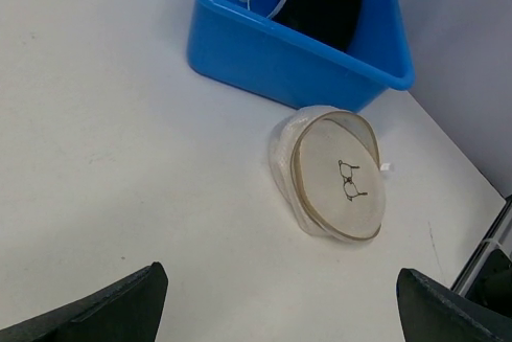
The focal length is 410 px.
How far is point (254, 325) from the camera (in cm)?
41.8
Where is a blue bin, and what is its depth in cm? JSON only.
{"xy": [240, 48], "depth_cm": 48.4}
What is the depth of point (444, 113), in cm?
79.4
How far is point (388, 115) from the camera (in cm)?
69.8
